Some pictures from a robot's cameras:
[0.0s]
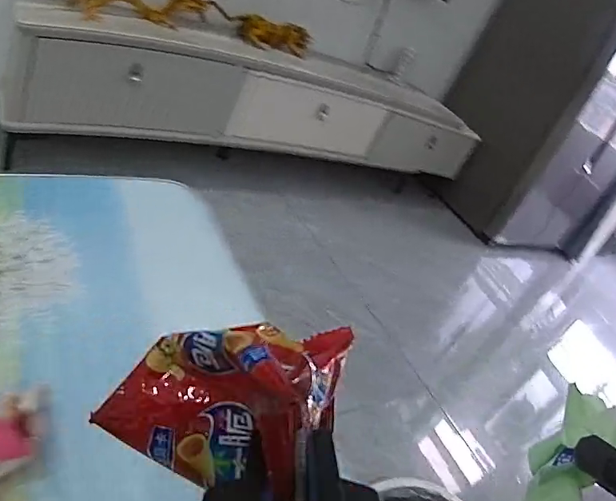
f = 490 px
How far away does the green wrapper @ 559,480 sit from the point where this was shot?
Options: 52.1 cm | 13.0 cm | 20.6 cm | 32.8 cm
20.6 cm
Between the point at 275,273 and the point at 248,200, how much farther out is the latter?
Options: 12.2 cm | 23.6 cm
23.6 cm
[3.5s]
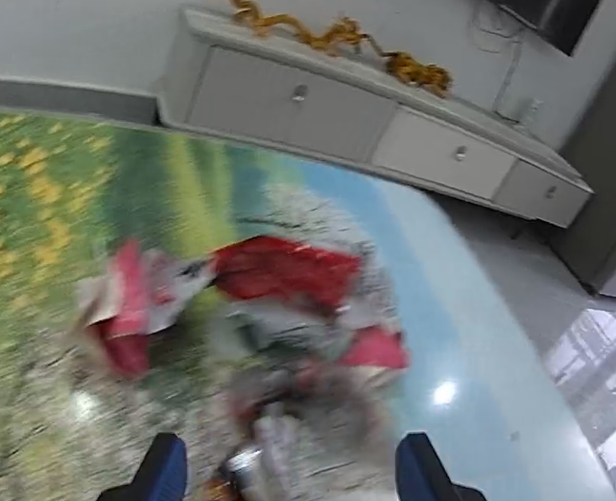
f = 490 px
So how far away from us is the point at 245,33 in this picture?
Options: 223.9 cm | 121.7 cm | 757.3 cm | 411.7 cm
121.7 cm
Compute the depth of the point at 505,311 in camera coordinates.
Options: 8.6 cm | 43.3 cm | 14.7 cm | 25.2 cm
43.3 cm
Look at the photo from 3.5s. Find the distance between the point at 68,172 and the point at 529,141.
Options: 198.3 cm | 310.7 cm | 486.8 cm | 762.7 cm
198.3 cm
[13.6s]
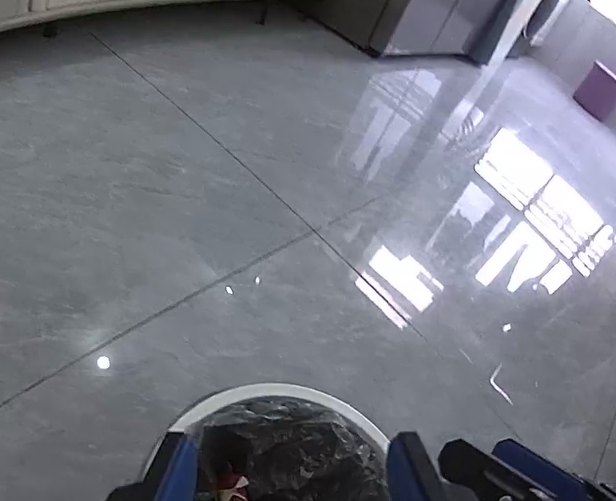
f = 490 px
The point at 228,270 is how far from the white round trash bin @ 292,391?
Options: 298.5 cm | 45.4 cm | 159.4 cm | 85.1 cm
45.4 cm
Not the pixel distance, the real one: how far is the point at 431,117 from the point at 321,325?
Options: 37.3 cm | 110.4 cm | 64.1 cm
110.4 cm
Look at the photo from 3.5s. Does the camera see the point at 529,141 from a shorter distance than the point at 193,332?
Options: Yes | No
No
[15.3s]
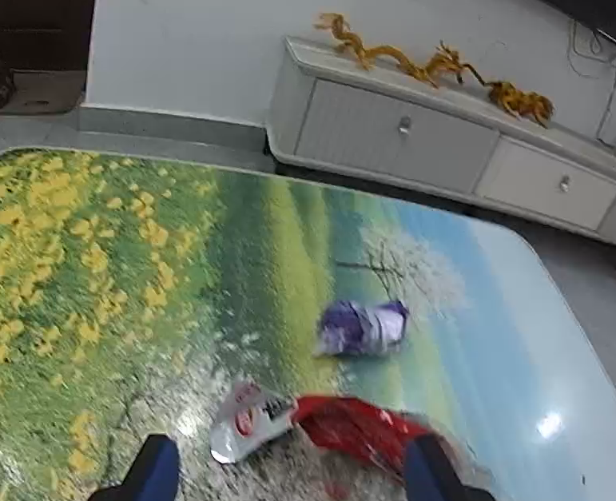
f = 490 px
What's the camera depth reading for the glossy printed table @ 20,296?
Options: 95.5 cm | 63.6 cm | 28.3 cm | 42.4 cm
28.3 cm
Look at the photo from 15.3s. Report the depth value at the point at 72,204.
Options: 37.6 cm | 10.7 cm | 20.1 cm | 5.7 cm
37.6 cm
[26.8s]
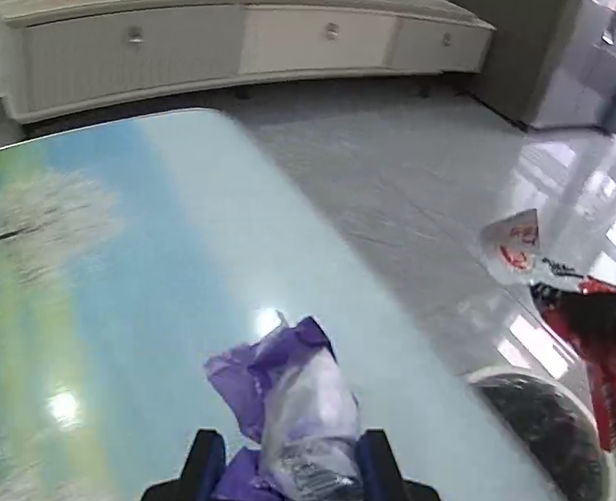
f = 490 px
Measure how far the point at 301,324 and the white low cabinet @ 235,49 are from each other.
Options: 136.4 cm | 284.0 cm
136.4 cm
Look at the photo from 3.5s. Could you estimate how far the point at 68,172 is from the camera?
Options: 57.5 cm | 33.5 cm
33.5 cm
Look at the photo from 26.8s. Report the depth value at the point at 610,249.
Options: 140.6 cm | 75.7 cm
140.6 cm
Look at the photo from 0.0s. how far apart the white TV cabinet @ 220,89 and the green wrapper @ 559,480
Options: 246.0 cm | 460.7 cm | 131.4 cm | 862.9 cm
131.4 cm
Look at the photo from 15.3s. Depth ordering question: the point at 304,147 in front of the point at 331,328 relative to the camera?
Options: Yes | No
No
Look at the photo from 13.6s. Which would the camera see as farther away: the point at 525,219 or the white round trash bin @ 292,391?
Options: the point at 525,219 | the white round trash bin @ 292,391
the point at 525,219
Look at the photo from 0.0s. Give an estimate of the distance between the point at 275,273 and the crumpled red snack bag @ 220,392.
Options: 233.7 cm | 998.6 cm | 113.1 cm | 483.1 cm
113.1 cm
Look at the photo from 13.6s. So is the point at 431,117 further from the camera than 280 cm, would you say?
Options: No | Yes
No
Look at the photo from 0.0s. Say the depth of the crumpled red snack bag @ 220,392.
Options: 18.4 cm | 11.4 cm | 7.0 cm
11.4 cm
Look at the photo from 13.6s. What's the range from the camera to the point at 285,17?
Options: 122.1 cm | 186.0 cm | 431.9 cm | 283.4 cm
186.0 cm
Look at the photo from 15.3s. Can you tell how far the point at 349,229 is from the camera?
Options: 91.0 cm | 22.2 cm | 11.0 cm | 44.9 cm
44.9 cm
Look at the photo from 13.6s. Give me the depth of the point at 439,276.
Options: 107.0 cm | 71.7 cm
107.0 cm
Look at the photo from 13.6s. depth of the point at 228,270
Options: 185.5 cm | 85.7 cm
85.7 cm
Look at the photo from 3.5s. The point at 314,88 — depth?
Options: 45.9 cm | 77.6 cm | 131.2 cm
131.2 cm
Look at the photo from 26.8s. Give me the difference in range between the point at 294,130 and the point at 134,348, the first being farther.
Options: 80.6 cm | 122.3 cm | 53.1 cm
122.3 cm
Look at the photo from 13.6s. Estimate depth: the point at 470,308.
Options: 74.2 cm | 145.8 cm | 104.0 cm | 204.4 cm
104.0 cm
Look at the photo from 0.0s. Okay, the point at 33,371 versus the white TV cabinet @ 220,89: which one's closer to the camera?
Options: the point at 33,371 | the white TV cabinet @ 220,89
the point at 33,371
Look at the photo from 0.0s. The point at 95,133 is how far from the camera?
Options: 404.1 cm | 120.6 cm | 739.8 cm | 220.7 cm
120.6 cm
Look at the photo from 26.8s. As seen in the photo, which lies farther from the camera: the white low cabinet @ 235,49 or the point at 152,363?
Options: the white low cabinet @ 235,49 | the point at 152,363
the white low cabinet @ 235,49
